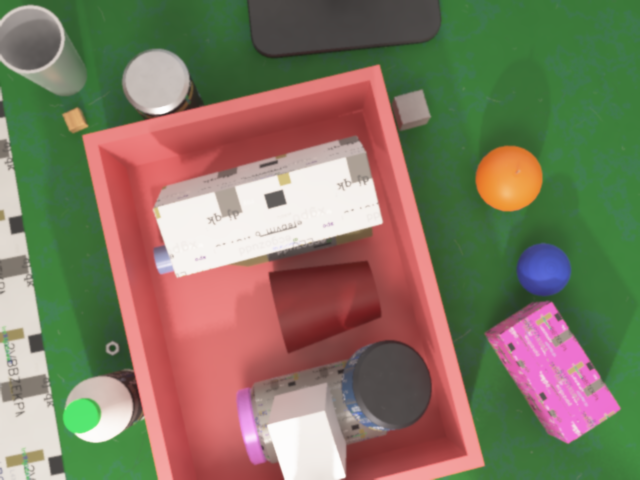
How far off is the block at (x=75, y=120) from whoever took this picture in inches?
34.1
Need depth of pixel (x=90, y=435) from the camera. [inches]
28.1
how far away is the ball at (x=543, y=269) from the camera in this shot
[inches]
32.0
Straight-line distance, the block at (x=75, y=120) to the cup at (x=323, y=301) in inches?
13.8
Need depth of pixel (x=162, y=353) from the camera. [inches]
32.3
